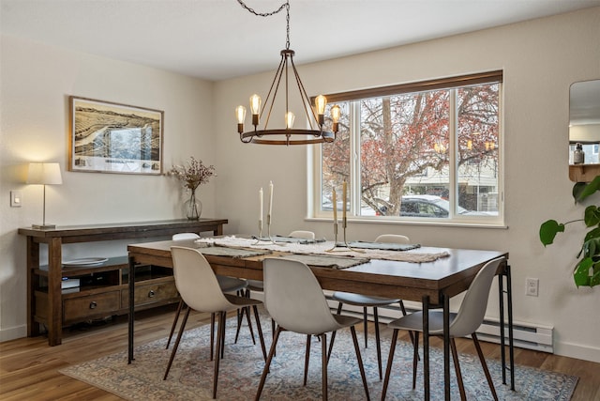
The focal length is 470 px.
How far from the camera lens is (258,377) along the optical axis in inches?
112

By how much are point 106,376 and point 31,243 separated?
4.55ft

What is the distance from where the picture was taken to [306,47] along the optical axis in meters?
3.96

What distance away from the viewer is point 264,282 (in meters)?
2.37

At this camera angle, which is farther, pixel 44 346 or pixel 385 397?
pixel 44 346

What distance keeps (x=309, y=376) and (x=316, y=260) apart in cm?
88

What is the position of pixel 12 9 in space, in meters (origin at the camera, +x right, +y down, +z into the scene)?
(-1.89, -1.25, 3.09)

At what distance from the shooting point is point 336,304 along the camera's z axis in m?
4.33

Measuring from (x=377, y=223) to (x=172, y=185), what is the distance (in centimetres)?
213

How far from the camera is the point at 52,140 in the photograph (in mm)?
3850

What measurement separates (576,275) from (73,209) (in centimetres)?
375

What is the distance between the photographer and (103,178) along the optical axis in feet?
13.7

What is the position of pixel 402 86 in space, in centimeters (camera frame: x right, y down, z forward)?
(87, -96, 396)

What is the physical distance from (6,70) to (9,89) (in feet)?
0.46

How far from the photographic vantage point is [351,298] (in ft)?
9.95

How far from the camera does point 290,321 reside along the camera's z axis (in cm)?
232

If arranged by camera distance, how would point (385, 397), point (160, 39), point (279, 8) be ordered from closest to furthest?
point (385, 397)
point (279, 8)
point (160, 39)

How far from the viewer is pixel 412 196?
4.06 metres

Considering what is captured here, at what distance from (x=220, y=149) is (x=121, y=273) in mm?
1852

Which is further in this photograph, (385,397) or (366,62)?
(366,62)

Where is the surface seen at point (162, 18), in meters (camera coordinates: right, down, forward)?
(-0.96, -1.27, 3.27)

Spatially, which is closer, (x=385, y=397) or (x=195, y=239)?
(x=385, y=397)

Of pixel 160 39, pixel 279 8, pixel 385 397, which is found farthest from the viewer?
pixel 160 39
